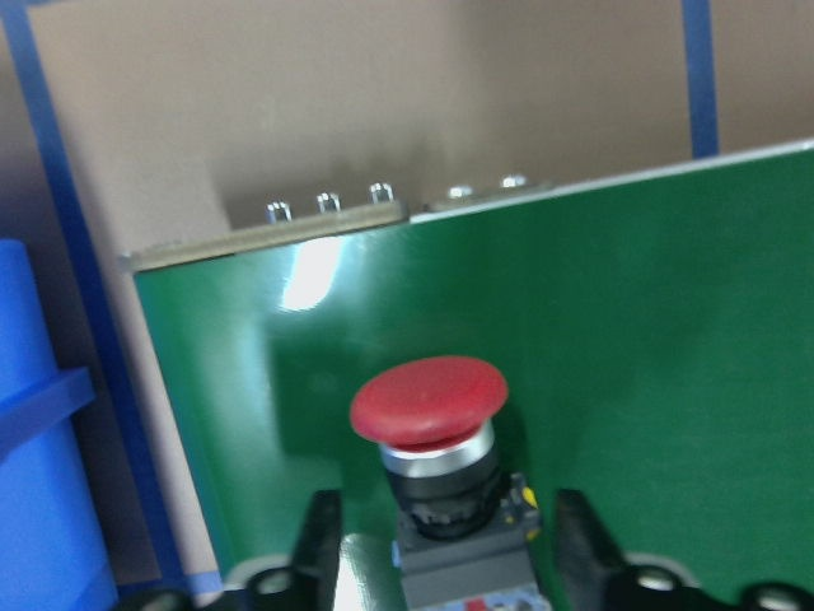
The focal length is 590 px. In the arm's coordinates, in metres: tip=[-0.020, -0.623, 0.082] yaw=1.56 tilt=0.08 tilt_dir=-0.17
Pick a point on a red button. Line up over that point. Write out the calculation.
Red button: pixel (427, 404)
Going straight down, the gripper lands at: (455, 518)
Offset right in the image ≈ -0.007 m
Offset up in the image ≈ 0.035 m
Image right, in the arm's axes = (cos(yaw), sin(yaw)) = (cos(1.56), sin(1.56)) = (0.011, 1.000)
Image up, in the arm's axes = (-sin(yaw), cos(yaw)) = (-1.000, 0.011)
Move = offset right · image right + offset up · image up = -0.007 · (0.011, 1.000) + 0.035 · (-1.000, 0.011) = (-0.035, -0.007) m
New position = tip + move = (-0.020, -0.623) + (-0.035, -0.007) = (-0.055, -0.630) m
Length of the move = √((-0.035)² + (-0.007)²) = 0.036 m
Lined up before the move (within 0.02 m)? 0.036 ≥ 0.02, so no
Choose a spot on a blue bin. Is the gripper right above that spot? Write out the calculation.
Blue bin: pixel (55, 569)
Going straight down, the gripper lands at: (455, 518)
Offset right in the image ≈ -0.140 m
Offset up in the image ≈ -0.042 m
Image right, in the arm's axes = (cos(yaw), sin(yaw)) = (cos(1.56), sin(1.56)) = (0.011, 1.000)
Image up, in the arm's axes = (-sin(yaw), cos(yaw)) = (-1.000, 0.011)
Move = offset right · image right + offset up · image up = -0.140 · (0.011, 1.000) + (-0.042) · (-1.000, 0.011) = (0.040, -0.140) m
New position = tip + move = (-0.020, -0.623) + (0.040, -0.140) = (0.020, -0.763) m
Length of the move = √(0.040² + (-0.140)²) = 0.146 m
Lined up (within 0.02 m)? 0.146 ≥ 0.02, so no
